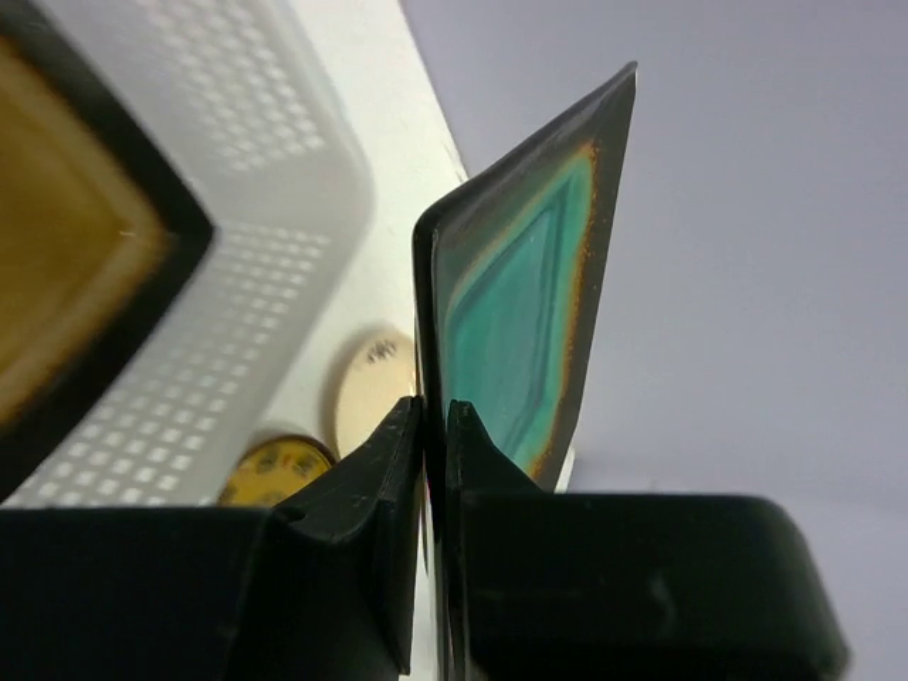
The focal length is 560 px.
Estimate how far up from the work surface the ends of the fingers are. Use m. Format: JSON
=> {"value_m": 0.219}
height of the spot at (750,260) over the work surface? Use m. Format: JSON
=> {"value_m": 0.314}
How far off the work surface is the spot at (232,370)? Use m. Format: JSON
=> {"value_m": 0.071}
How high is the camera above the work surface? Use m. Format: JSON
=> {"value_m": 0.284}
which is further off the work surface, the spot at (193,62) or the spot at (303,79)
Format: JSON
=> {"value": "spot at (303,79)"}
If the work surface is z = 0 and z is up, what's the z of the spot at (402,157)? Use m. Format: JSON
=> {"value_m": 0.000}
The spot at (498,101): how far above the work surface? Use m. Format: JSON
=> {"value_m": 0.066}
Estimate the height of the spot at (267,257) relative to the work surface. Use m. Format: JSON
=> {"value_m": 0.047}
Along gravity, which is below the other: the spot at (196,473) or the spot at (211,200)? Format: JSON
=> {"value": "spot at (211,200)"}
